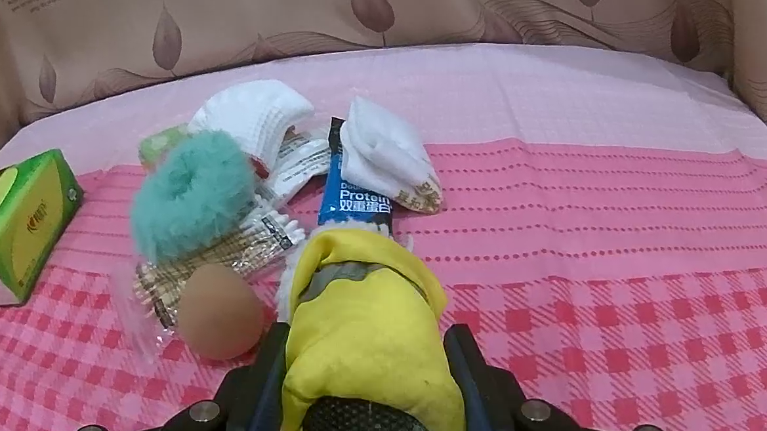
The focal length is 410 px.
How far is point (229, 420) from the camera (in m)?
0.072
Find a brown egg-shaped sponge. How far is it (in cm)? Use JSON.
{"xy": [220, 310], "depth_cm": 17.5}
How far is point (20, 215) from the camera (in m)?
0.232
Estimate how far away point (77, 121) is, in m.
0.484
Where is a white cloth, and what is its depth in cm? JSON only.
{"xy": [384, 156], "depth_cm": 23.2}
